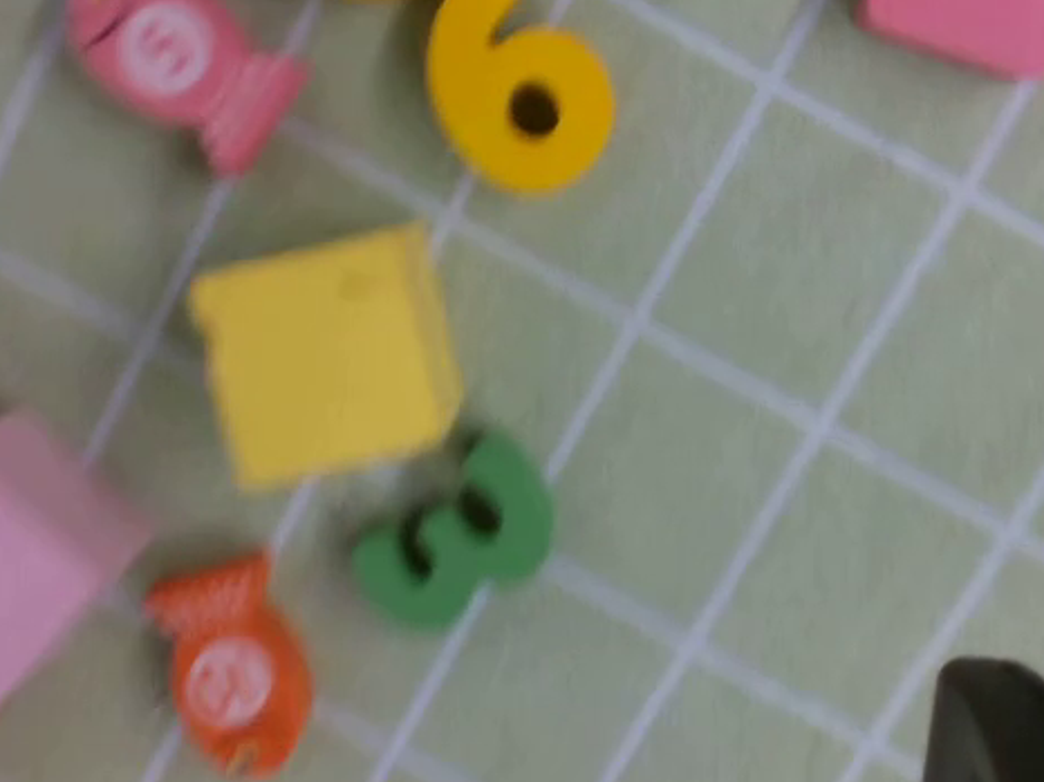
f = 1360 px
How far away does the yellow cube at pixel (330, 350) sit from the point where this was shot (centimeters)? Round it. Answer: Measured from the camera, the yellow cube at pixel (330, 350) is 22 cm away.
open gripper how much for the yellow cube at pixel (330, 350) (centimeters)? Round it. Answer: The yellow cube at pixel (330, 350) is roughly 4 cm across.
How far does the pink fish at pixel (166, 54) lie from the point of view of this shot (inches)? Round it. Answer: Relative to the camera, the pink fish at pixel (166, 54) sits at a depth of 9 in.
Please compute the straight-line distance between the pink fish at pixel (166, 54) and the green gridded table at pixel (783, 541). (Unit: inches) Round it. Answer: The pink fish at pixel (166, 54) and the green gridded table at pixel (783, 541) are 6 in apart.
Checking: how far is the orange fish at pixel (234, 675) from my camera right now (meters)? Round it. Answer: The orange fish at pixel (234, 675) sits 0.25 m from the camera.
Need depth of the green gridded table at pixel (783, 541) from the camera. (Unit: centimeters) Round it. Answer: From the lens, the green gridded table at pixel (783, 541) is about 25 cm away.
